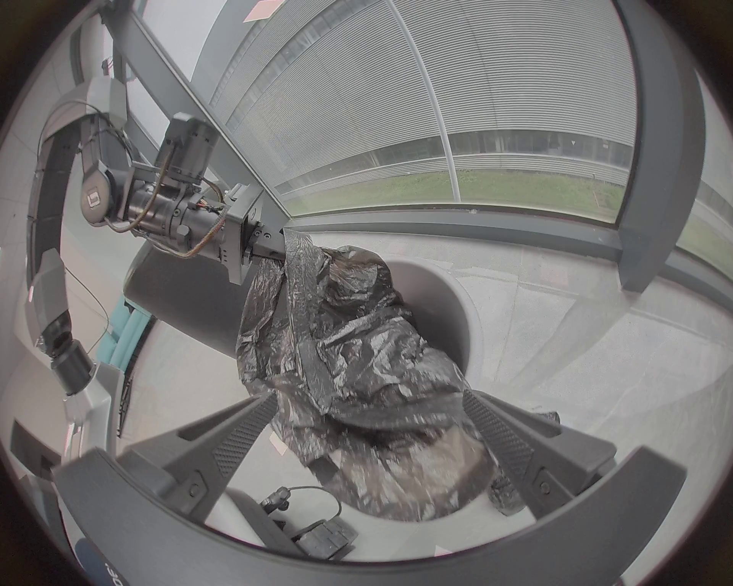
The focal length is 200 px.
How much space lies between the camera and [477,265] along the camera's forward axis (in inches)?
17.49

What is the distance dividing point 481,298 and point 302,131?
2.506ft

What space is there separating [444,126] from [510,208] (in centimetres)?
26.9

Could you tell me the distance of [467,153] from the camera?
391 mm

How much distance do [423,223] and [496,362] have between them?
1.373 feet

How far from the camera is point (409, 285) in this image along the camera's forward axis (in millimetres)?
253

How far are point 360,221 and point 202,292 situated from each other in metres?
0.56

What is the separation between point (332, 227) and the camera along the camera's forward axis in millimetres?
806

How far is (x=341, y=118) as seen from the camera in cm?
46.4

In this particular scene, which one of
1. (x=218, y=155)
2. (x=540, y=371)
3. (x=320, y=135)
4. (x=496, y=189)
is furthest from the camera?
(x=218, y=155)

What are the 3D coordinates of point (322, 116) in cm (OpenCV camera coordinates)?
(-13.1, -55.1, 47.6)

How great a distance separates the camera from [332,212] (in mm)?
854

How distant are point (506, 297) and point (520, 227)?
7.28 inches

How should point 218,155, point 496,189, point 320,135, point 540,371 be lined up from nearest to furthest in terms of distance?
point 540,371 → point 496,189 → point 320,135 → point 218,155

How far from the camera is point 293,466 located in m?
0.38

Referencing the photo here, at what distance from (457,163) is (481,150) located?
0.236 ft

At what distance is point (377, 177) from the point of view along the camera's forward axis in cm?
59.7

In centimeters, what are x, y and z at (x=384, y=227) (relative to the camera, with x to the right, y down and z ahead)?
(6.5, -22.8, 65.2)

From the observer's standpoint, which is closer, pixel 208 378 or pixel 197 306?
pixel 197 306

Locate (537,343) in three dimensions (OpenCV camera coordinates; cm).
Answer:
(32.5, 9.3, 29.3)

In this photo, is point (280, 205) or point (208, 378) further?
point (280, 205)

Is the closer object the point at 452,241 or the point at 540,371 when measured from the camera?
the point at 540,371

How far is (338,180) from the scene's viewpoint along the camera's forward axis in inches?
26.94
